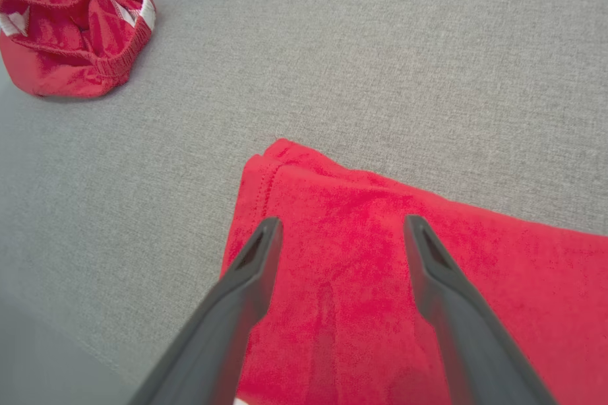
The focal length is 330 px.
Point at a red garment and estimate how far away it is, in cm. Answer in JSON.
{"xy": [76, 24], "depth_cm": 32.3}
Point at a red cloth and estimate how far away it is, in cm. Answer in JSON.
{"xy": [592, 295], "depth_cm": 12.8}
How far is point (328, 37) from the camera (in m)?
0.254
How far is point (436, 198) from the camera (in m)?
0.164
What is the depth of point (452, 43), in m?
0.223
